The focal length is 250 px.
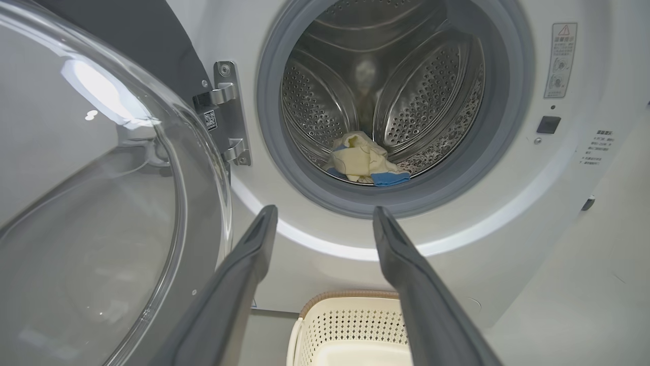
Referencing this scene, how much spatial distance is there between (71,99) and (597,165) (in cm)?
51.7

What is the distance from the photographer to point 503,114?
11.46 inches

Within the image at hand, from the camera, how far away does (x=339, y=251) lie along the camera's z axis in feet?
1.423

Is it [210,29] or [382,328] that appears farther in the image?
[382,328]

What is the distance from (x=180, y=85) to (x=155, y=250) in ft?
0.514

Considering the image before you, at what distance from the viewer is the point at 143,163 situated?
7.82 inches

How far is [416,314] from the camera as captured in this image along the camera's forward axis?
0.208 ft

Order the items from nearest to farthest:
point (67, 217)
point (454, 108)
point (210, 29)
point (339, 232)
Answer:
1. point (67, 217)
2. point (210, 29)
3. point (339, 232)
4. point (454, 108)

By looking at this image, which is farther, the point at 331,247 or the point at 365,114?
the point at 365,114

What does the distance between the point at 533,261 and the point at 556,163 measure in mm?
182

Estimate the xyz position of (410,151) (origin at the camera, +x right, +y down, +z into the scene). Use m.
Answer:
(0.237, -0.069, 0.690)

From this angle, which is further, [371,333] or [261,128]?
[371,333]

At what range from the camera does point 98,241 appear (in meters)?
0.179

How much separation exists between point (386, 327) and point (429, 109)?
0.527 meters

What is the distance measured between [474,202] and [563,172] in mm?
111

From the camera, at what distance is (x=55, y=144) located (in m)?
0.139

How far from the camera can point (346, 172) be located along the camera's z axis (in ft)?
1.644

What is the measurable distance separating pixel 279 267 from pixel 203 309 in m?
0.423

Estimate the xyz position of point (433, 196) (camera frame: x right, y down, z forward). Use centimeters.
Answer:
(16.0, 3.1, 36.7)

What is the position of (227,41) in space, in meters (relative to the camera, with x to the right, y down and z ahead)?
(-0.110, -0.153, 0.277)

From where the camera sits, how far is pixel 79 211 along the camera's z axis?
0.531 feet

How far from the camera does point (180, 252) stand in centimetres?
25.2

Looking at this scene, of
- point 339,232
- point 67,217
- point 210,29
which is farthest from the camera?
point 339,232
